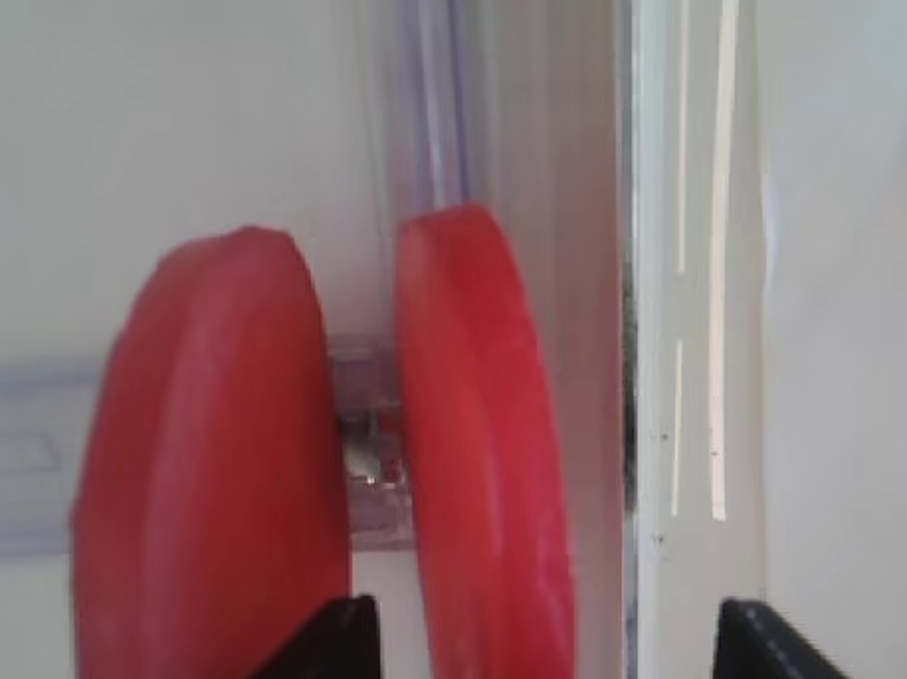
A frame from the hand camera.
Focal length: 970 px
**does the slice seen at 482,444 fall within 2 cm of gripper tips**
no

